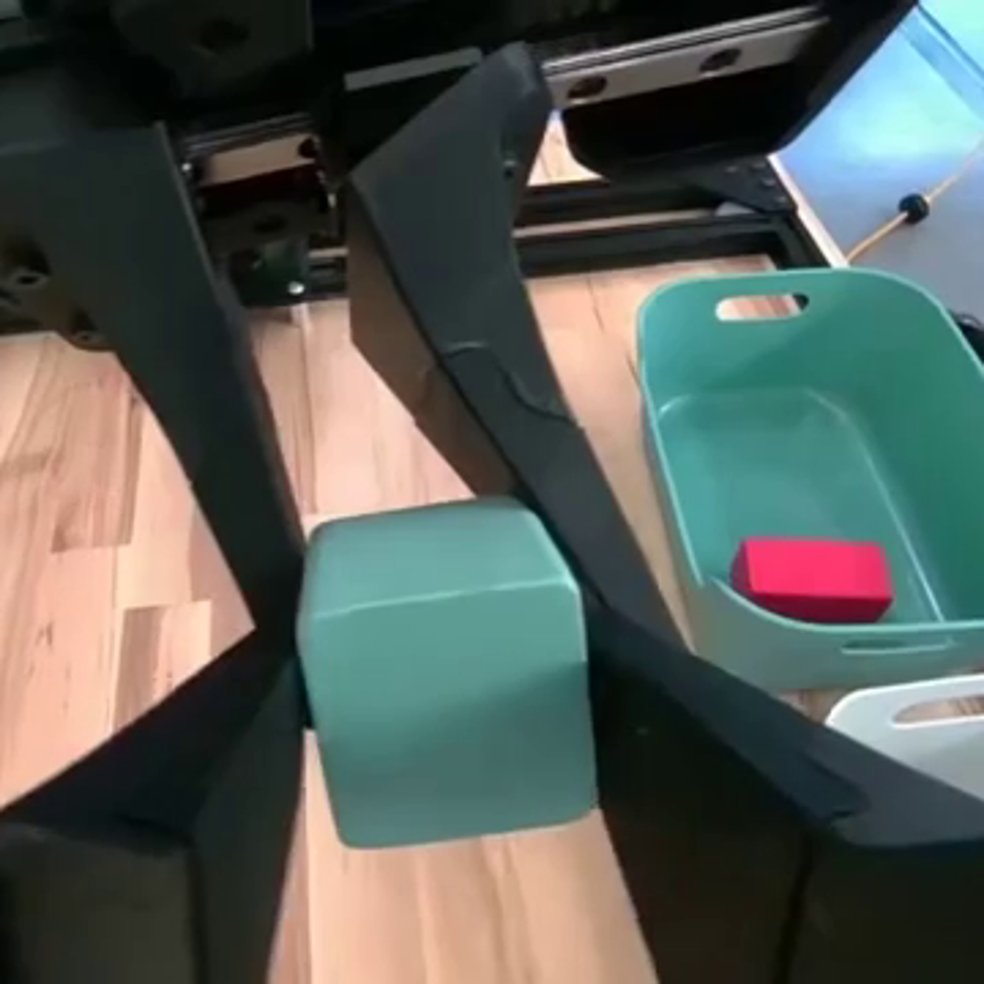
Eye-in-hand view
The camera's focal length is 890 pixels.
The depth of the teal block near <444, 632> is 93 millimeters.
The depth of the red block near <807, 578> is 390 millimeters.
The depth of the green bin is 484 millimeters.
